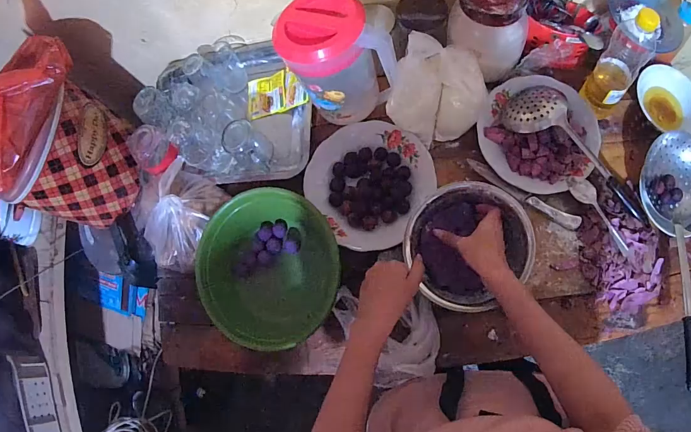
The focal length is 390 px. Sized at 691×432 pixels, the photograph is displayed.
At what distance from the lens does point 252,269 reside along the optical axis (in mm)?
648

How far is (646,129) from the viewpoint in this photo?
53.0cm

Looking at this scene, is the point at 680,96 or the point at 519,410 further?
the point at 680,96

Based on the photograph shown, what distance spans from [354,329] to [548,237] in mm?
332

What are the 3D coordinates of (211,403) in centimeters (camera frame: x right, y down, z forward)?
(-54.1, 69.8, 128.6)

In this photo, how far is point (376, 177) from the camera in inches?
24.66

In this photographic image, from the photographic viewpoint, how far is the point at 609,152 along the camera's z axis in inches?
21.71

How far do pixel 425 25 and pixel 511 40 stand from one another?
0.146 metres

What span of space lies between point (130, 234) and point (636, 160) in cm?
103.8

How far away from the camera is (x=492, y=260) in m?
0.447

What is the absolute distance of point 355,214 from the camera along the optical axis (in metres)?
0.620

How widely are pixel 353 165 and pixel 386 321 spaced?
0.929ft

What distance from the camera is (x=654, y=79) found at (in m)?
0.514

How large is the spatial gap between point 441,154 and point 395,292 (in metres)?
0.277

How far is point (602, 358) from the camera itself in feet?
3.668

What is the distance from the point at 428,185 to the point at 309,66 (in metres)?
0.254

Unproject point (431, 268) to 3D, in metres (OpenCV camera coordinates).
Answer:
(0.121, 0.076, 0.542)

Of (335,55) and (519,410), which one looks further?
(335,55)

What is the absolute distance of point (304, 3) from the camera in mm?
472

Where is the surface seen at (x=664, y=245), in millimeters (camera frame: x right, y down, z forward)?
(537, 64, 500)
